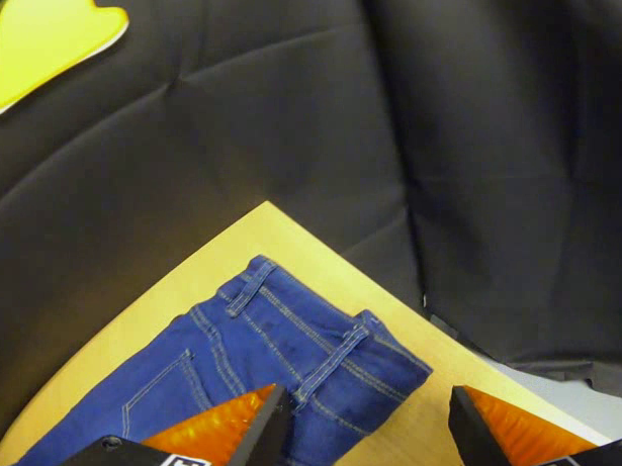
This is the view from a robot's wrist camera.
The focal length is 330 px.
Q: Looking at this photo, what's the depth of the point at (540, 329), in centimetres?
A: 57.1cm
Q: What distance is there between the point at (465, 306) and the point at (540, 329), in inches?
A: 7.8in
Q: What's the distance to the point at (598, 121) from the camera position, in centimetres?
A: 29.8cm
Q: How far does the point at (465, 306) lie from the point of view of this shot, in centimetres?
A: 69.3cm
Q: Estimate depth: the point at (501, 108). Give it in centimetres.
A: 39.4cm
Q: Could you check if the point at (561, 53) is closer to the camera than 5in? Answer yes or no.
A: No
